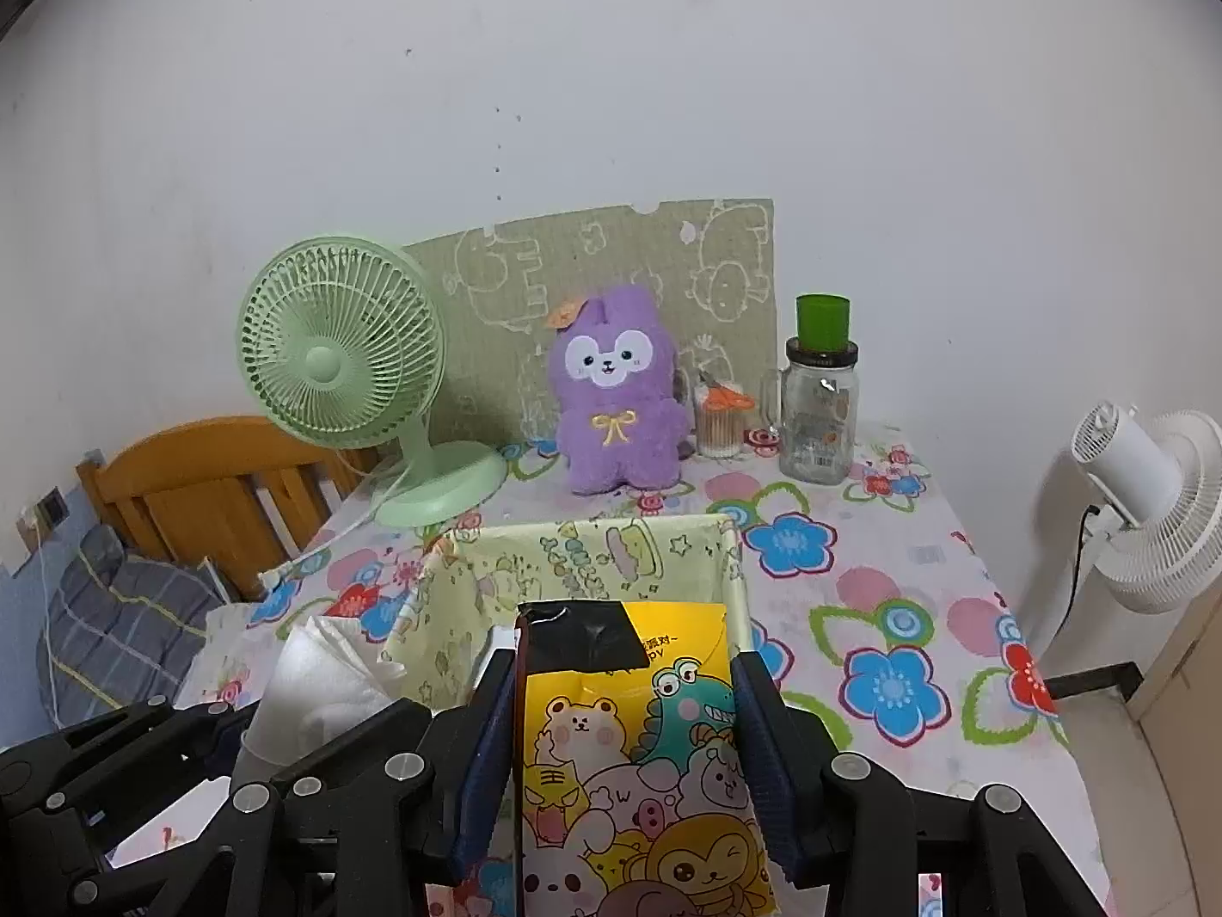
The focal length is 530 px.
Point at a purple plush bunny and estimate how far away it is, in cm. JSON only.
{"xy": [623, 424], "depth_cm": 51.8}
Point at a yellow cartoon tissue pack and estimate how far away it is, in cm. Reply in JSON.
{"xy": [641, 840], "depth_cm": 8.6}
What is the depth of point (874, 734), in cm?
28.9
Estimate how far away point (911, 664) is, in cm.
32.6
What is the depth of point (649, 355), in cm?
52.2
